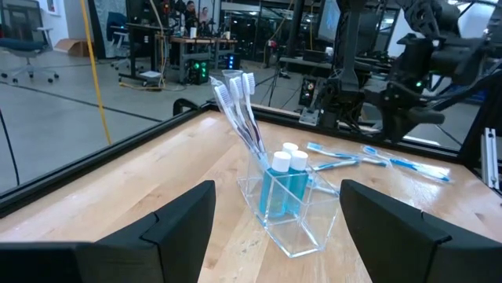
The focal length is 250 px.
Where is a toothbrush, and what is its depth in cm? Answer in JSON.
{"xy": [370, 150], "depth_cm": 62.3}
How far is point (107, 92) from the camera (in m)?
3.13
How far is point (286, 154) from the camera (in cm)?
34.1
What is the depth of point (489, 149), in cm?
54.5
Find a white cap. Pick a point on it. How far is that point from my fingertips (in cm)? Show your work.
Where the fingertips would meet: at (276, 188), depth ≈ 11.0 cm
White cap: at (281, 161), depth ≈ 33.6 cm
Forward = object depth - fingertip depth = 33.6 - 11.0 = 22.6 cm
Right of the fingertips ≈ 2.7 cm
Down from the fingertips ≈ 0.4 cm
Distance = √(forward² + right² + down²) = √(22.6² + 2.7² + 0.4²) = 22.8 cm
